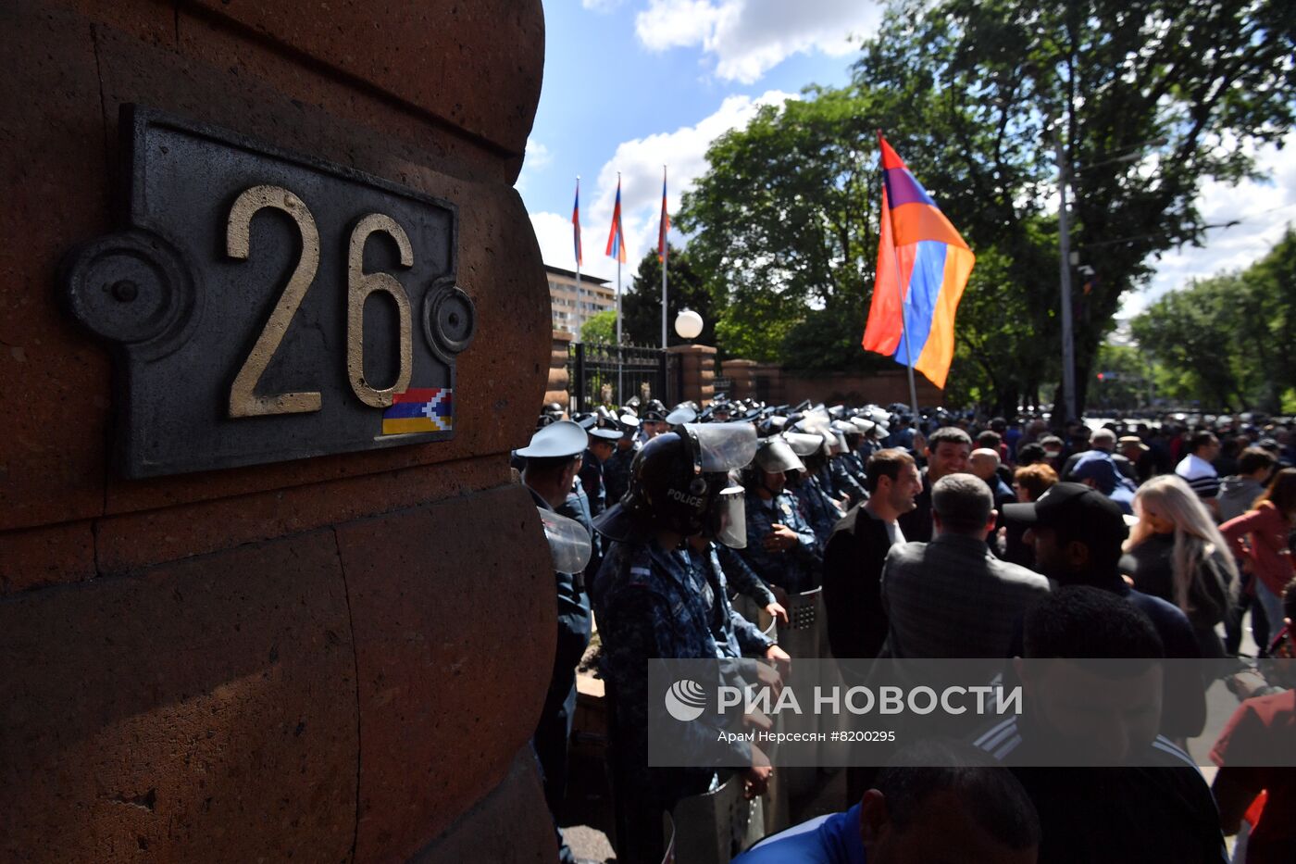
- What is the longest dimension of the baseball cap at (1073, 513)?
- About 0.9 feet.
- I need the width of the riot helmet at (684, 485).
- About 1.0 feet.
